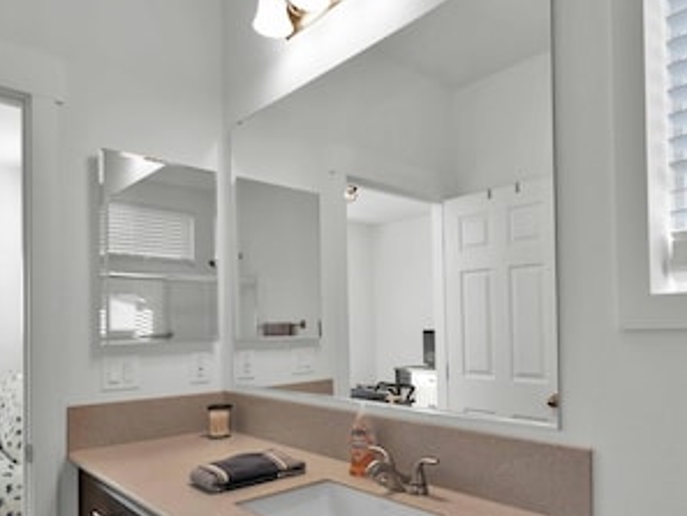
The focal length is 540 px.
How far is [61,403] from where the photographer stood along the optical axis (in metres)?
1.79

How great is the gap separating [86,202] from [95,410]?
671 millimetres

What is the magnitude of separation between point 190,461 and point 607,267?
50.8 inches

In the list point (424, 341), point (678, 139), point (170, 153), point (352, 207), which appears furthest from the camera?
point (170, 153)

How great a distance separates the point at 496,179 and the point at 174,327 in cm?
132

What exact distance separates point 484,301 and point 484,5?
656mm

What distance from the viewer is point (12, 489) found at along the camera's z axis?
9.15 ft

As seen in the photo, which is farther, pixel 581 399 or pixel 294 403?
pixel 294 403

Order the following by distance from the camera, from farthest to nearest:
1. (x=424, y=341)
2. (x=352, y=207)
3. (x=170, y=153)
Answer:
(x=170, y=153), (x=352, y=207), (x=424, y=341)

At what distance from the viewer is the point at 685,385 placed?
0.82 metres

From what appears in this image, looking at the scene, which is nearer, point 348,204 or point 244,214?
point 348,204

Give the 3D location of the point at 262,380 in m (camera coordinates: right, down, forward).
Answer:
(-0.27, 0.45, 1.94)

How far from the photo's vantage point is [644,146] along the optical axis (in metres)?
0.92

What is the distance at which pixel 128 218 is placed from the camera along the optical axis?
1.97 meters

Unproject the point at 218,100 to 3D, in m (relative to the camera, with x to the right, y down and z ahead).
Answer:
(-0.44, -0.57, 2.24)

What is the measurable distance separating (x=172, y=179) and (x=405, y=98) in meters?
0.97

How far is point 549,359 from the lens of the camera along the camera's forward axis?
1035 mm

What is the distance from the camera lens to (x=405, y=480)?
4.03ft

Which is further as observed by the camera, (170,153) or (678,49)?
(170,153)

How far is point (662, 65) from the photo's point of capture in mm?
951

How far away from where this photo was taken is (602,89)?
39.4 inches

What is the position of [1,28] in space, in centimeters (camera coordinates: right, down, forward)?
(-96, -64, 185)

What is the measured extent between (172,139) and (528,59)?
54.0 inches
